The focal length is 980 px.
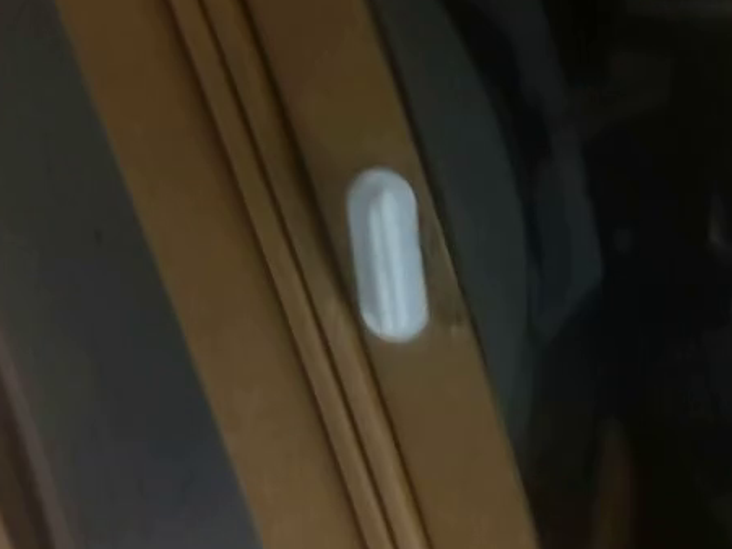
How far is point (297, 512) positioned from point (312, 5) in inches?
4.86

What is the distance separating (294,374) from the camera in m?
0.24

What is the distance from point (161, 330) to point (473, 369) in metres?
0.08

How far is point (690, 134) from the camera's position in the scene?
19.6cm

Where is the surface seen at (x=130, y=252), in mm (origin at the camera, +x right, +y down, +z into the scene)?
(-58, -5, 244)

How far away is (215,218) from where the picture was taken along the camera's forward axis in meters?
0.23

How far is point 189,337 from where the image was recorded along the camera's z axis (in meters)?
0.24

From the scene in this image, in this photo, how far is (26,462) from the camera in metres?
0.27

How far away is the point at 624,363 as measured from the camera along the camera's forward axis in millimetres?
213

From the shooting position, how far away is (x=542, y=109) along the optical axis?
205 millimetres

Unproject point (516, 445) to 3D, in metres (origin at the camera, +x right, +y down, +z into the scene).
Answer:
(0.035, 0.040, 0.225)

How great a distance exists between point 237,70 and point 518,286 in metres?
0.08

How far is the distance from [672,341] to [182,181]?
0.12m

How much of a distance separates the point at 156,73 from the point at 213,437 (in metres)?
0.09

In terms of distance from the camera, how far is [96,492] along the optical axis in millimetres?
266

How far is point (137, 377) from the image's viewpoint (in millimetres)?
253

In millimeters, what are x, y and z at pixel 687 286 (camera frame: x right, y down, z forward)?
(67, 3, 204)

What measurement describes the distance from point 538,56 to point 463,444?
0.09 m
